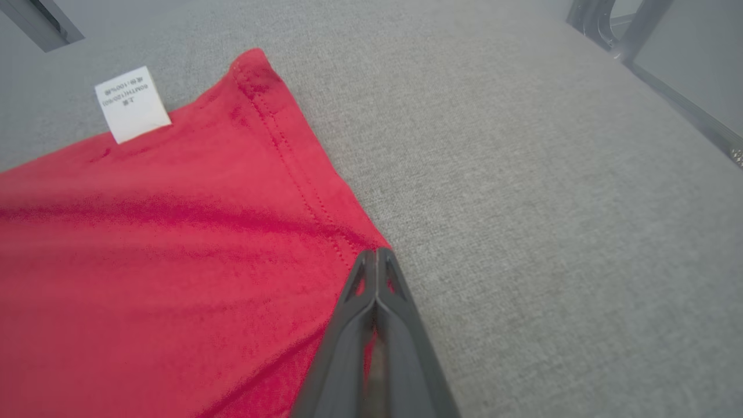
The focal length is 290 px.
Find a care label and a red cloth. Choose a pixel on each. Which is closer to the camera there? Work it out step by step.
Care label: pixel (130, 102), depth ≈ 13.3 cm
Red cloth: pixel (187, 233), depth ≈ 10.9 cm
Depths: 10.9 < 13.3
Closer to the camera: red cloth
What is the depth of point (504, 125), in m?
0.130
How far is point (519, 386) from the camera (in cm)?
8.0
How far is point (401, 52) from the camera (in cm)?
15.9
